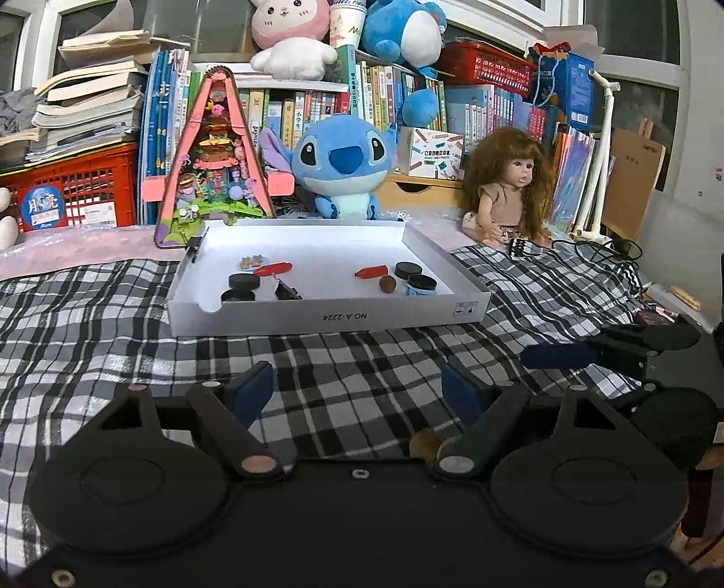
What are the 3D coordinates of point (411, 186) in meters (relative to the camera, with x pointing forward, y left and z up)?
(0.626, -0.099, 0.189)

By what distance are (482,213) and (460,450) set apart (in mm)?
583

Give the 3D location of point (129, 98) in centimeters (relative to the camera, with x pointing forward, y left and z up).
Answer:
(36.1, 34.6, 28.0)

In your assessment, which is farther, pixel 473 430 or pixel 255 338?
pixel 255 338

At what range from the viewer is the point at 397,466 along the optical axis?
0.060 metres

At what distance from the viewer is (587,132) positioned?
68.5 centimetres

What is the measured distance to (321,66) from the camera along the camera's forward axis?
1.710 ft

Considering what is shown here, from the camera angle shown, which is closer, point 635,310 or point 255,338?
point 255,338

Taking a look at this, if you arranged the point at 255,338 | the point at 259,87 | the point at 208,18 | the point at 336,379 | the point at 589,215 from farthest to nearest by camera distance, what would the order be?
the point at 589,215 > the point at 208,18 > the point at 259,87 > the point at 255,338 > the point at 336,379

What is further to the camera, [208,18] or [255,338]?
[208,18]

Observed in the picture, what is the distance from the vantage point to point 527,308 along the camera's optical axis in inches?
14.61

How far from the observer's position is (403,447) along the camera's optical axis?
0.631ft

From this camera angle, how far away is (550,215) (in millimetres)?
729

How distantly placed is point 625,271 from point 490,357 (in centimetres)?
39.5

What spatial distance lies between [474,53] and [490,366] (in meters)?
0.657

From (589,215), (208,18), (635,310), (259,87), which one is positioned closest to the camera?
(635,310)

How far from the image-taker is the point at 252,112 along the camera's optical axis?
0.499 meters

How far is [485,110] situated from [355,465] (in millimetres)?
741

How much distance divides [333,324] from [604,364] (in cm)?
21.4

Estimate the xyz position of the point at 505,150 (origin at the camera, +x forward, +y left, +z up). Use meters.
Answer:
(0.535, -0.262, 0.242)

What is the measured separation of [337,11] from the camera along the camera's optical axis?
19.70 inches

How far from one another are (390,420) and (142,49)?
0.633 m

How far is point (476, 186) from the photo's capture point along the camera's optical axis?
60.4 cm
